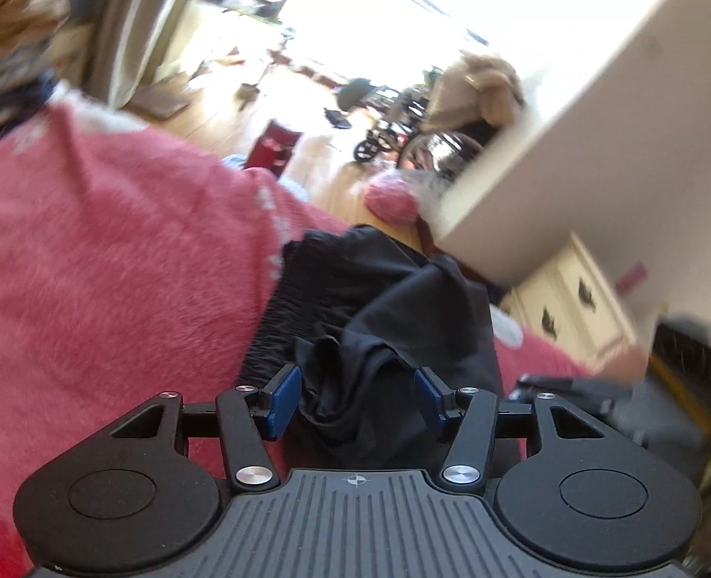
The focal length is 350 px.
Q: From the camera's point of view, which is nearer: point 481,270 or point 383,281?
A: point 383,281
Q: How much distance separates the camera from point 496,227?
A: approximately 136.9 cm
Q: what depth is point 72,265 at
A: approximately 17.6 cm
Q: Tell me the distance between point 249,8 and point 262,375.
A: approximately 158.3 cm
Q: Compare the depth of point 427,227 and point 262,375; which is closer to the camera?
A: point 262,375
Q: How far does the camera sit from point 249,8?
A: approximately 109.0 cm
